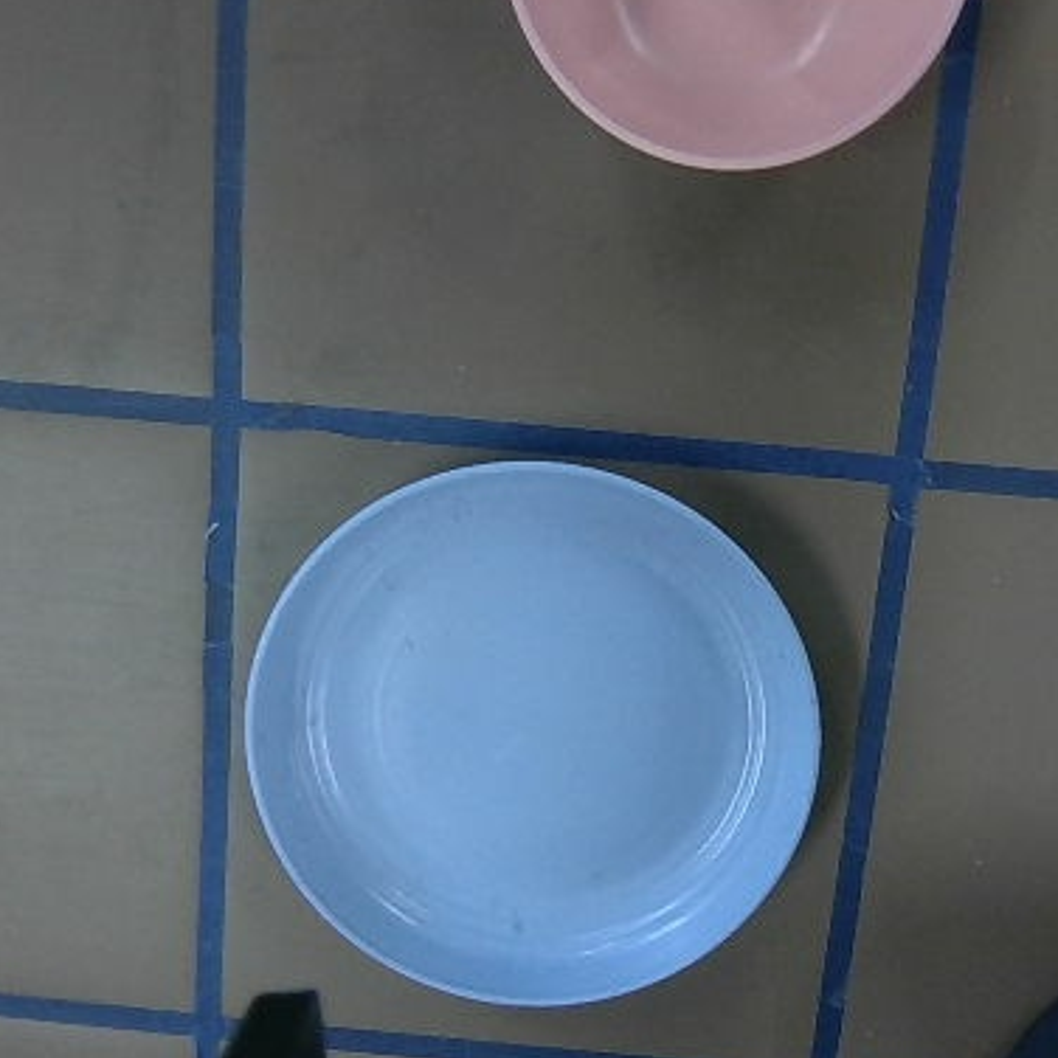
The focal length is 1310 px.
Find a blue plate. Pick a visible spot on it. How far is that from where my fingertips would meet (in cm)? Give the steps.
Where the fingertips would meet: pixel (710, 1020), depth ≈ 16.0 cm
Blue plate: pixel (536, 716), depth ≈ 47.3 cm
Forward = object depth - fingertip depth = 47.3 - 16.0 = 31.3 cm
Right of the fingertips ≈ -4.0 cm
Down from the fingertips ≈ 0.2 cm
Straight-line distance = sqrt(forward^2 + right^2 + down^2) = sqrt(31.3^2 + (-4.0)^2 + 0.2^2) = 31.6 cm
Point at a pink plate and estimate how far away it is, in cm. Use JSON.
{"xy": [735, 18], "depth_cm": 41.4}
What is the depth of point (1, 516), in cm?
46.7
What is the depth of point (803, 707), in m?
0.451
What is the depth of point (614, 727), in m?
0.473
